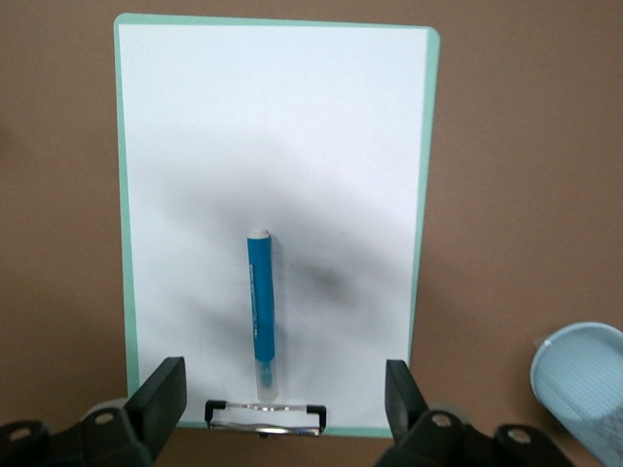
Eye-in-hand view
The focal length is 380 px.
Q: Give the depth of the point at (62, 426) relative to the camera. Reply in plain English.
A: From the lens, the point at (62, 426) is about 30.8 centimeters away.
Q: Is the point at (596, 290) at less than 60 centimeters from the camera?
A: Yes.
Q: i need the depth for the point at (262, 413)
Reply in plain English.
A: The z-distance from the camera to the point at (262, 413) is 29.7 centimeters.
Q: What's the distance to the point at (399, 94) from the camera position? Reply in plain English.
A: The point at (399, 94) has a depth from the camera of 26.1 centimeters.
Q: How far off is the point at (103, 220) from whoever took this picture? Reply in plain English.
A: The camera's distance to the point at (103, 220) comes out to 28.0 centimeters.
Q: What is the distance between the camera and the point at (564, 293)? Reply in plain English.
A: Looking through the camera, the point at (564, 293) is about 28.4 centimeters away.
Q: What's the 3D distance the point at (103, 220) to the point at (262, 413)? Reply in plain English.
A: The Euclidean distance from the point at (103, 220) to the point at (262, 413) measures 19.2 centimeters.
